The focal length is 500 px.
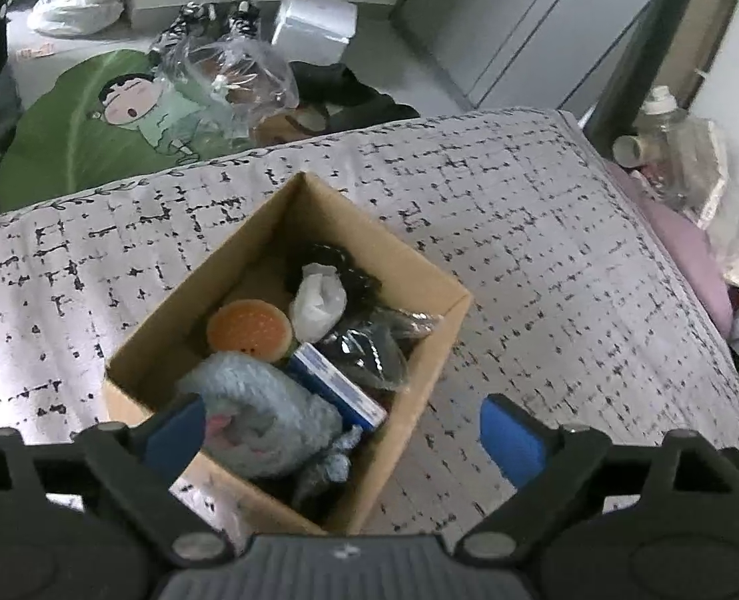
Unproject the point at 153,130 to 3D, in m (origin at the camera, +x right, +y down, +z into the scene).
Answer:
(-0.456, -0.358, 0.938)

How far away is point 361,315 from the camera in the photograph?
14.03 inches

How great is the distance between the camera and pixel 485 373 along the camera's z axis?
1.395ft

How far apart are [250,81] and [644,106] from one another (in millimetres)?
810

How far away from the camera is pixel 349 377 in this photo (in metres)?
0.332

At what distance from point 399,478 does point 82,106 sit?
3.307 feet

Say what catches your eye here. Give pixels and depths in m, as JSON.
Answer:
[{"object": "gray stuffed toy", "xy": [260, 425], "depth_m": 0.268}]

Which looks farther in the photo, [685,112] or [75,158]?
[75,158]

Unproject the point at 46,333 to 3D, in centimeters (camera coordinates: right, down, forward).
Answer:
(-21.9, 2.5, 28.7)

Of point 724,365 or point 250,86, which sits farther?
point 250,86

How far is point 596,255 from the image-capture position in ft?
1.856

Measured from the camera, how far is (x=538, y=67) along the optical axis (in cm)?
121.2

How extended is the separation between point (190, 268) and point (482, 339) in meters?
0.258

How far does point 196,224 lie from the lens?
37.5cm

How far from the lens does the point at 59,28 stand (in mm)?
925

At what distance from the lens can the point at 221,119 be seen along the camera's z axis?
981mm

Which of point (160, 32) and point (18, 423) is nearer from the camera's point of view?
point (18, 423)

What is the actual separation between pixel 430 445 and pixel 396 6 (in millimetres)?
1599
